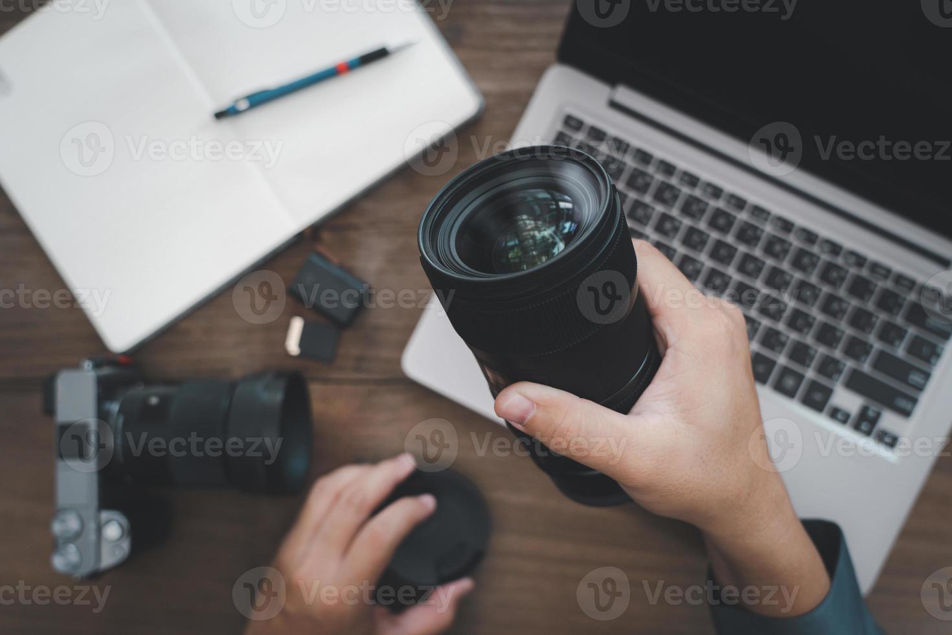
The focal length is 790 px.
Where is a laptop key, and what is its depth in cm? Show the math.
Pixel: (881, 392)
Edges: (848, 376), (914, 409)
Size in the image = sqrt((914 - 848)^2 + (409 - 376)^2) = 74 px
Physical size: about 3.9 cm
Depth = focal length * physical size / size in the image = 790 * 3.9 / 74 = 41.6 cm
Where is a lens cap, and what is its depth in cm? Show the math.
Pixel: (436, 539)
Edges: (397, 611), (468, 480)
Size in the image = sqrt((468 - 397)^2 + (611 - 480)^2) = 149 px
Physical size: about 8.7 cm
Depth = focal length * physical size / size in the image = 790 * 8.7 / 149 = 46.1 cm
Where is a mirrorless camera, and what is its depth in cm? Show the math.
Pixel: (162, 450)
Edges: (57, 482), (309, 405)
Size in the image = sqrt((309 - 57)^2 + (482 - 405)^2) = 264 px
Physical size: about 14.5 cm
Depth = focal length * physical size / size in the image = 790 * 14.5 / 264 = 43.4 cm
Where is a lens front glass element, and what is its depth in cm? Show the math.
Pixel: (524, 216)
Edges: (452, 251), (595, 180)
Size in the image = sqrt((595 - 452)^2 + (251 - 180)^2) = 160 px
Physical size: about 6.5 cm
Depth = focal length * physical size / size in the image = 790 * 6.5 / 160 = 32.1 cm
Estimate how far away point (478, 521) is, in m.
0.451
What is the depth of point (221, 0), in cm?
47.0
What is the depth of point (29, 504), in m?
0.483
